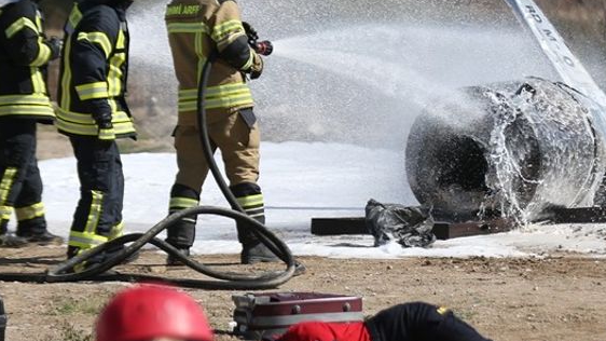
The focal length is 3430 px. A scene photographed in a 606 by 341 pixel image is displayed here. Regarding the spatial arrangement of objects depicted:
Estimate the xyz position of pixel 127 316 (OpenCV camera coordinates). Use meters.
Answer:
(-0.35, 0.29, 6.78)

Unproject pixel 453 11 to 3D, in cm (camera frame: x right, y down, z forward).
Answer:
(171, -180, 3889)

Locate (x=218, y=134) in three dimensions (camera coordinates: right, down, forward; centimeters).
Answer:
(-56, -24, 2289)

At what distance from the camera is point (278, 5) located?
41.0m

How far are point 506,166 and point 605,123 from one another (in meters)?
1.42

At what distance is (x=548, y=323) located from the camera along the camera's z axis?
61.3 ft

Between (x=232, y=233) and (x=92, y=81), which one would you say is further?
(x=232, y=233)

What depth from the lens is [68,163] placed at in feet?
118

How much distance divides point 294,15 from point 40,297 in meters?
19.6

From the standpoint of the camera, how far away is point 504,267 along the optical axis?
77.6ft

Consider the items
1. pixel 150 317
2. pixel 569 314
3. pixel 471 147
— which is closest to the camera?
pixel 150 317

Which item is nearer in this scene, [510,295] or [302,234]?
[510,295]

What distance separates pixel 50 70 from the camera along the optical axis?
178ft

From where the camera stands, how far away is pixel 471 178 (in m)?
27.6

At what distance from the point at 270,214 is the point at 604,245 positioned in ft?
16.8

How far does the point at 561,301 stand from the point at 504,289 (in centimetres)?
102

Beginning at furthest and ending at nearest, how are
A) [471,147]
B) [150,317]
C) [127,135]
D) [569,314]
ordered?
1. [471,147]
2. [127,135]
3. [569,314]
4. [150,317]

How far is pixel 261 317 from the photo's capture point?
15.8m

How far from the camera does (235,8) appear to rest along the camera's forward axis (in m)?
22.6

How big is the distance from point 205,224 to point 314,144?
11.6m

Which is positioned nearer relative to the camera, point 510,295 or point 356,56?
point 510,295

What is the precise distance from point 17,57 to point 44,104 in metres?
0.68

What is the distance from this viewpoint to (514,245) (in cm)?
2553
